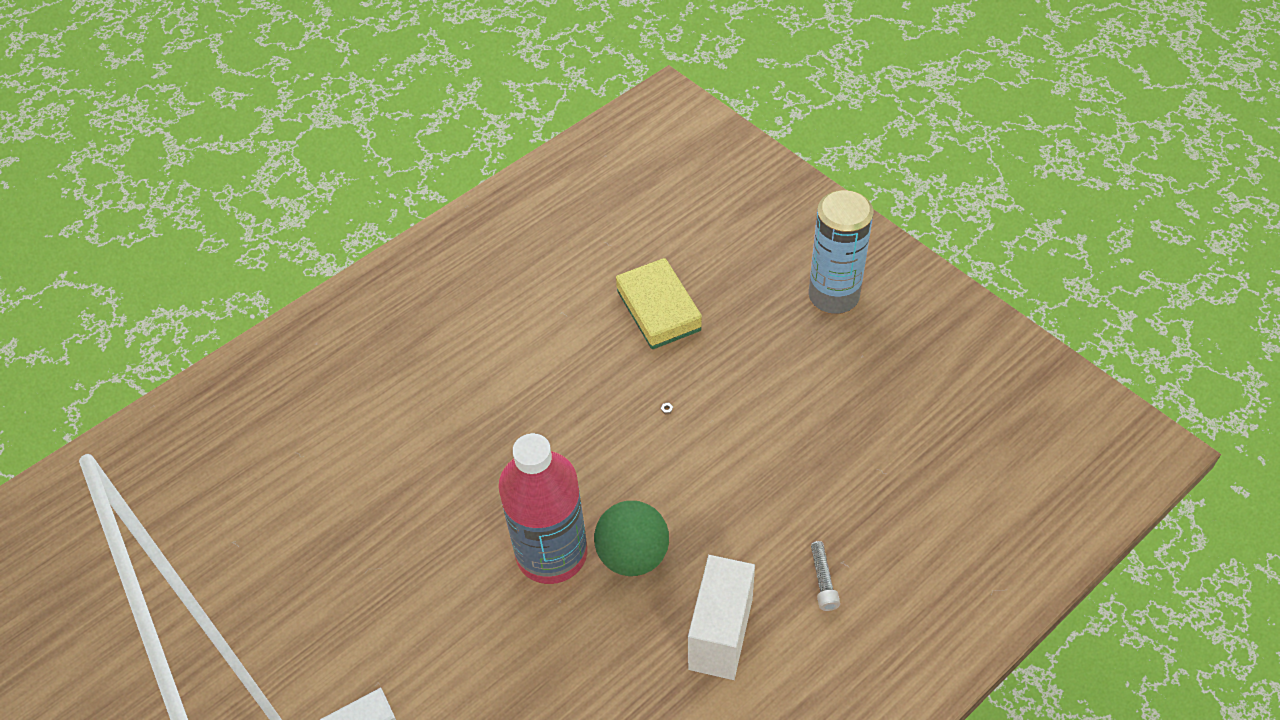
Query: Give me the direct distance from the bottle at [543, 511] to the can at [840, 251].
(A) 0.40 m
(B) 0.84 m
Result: (A)
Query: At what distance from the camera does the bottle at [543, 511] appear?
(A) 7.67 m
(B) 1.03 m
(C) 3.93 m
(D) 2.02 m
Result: (B)
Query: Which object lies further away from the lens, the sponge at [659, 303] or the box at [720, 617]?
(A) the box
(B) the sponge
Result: (B)
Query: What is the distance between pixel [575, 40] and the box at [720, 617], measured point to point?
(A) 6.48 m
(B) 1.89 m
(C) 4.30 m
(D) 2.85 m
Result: (B)
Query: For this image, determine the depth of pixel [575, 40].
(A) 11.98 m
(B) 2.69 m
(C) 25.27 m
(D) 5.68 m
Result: (B)
